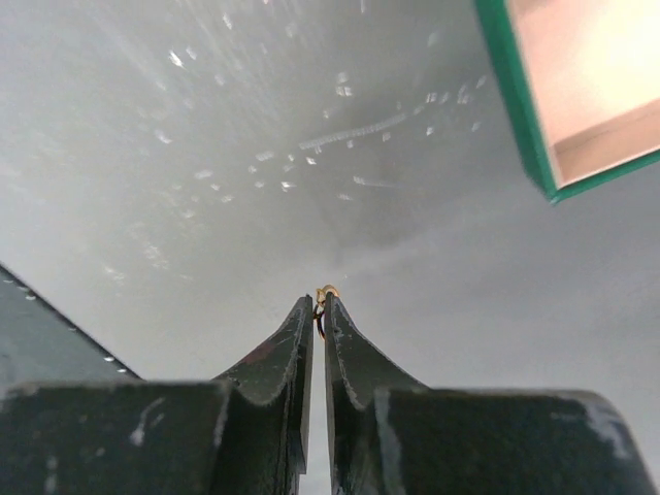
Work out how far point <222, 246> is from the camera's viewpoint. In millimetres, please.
177
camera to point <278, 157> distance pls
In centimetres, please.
15.2
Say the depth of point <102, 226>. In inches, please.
6.9
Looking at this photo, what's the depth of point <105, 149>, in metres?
0.154
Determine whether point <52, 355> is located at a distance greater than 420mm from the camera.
no
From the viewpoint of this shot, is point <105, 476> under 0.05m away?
yes
